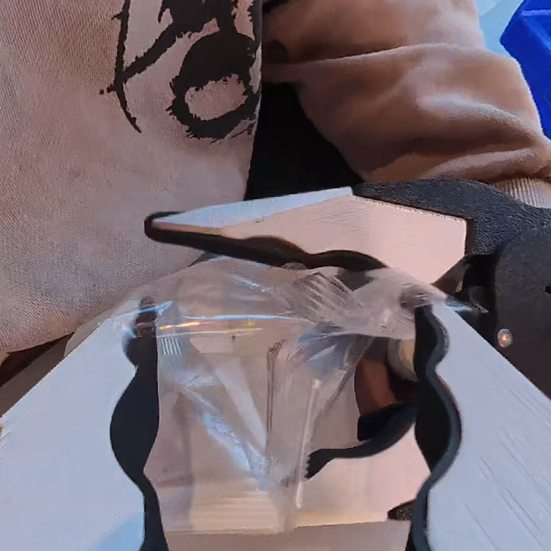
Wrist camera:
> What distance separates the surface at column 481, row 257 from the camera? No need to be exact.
20cm
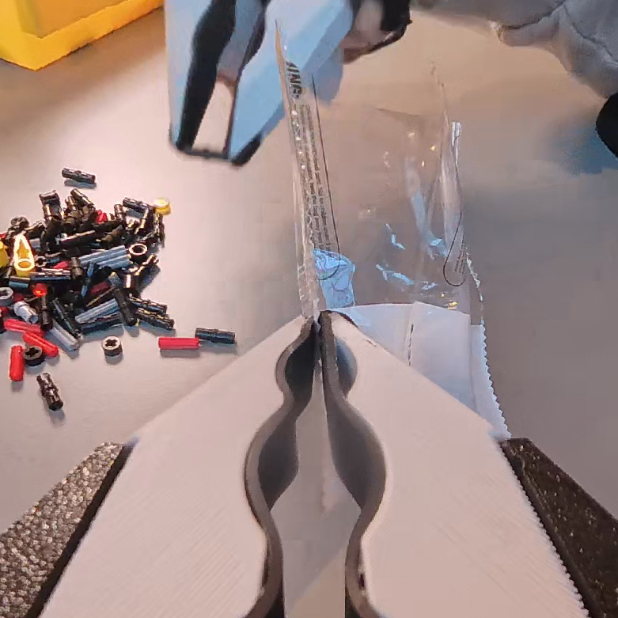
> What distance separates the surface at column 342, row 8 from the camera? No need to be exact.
23cm
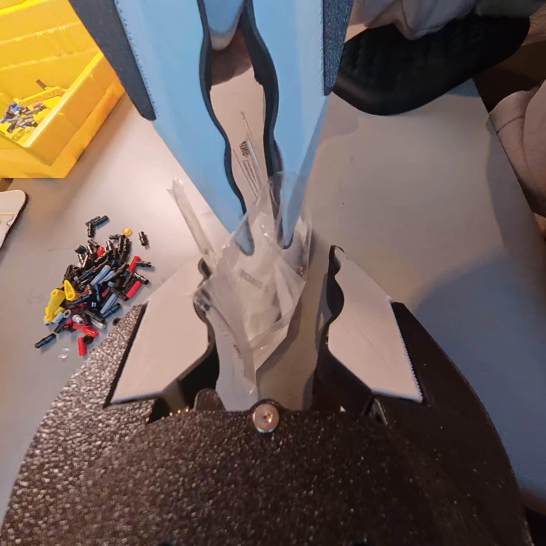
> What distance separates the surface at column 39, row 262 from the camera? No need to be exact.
25cm
